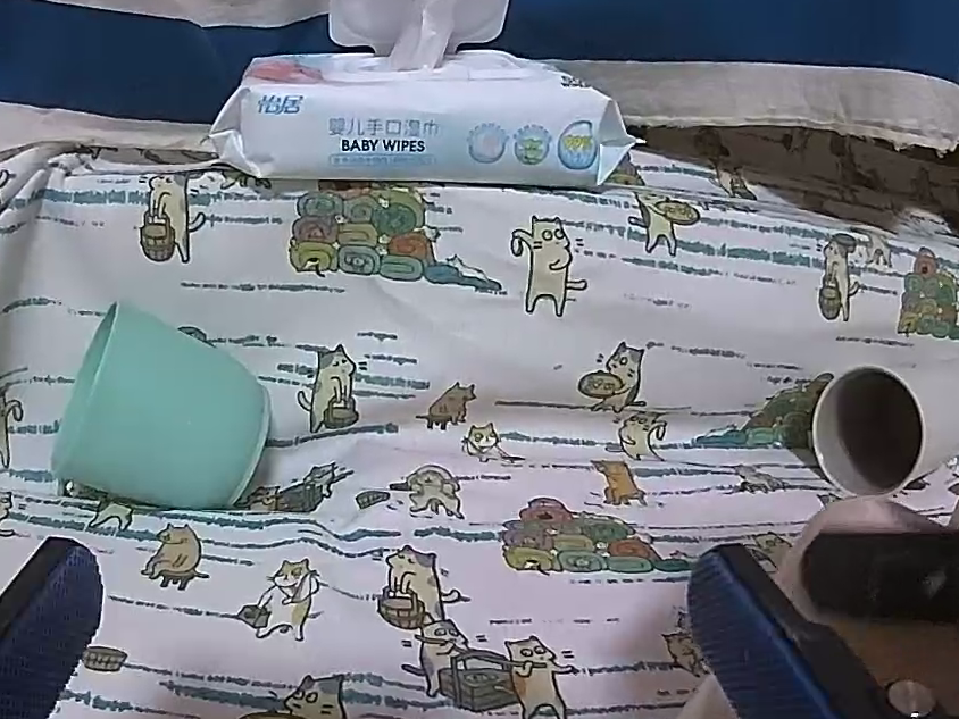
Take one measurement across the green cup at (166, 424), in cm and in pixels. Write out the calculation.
Real span ≈ 8.9 cm
Edges: (142, 504), (194, 332)
Span in the image = √((194 − 142)² + (504 − 332)²) = 180 px
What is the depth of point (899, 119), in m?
0.34
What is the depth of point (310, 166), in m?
0.34
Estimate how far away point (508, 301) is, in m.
0.37
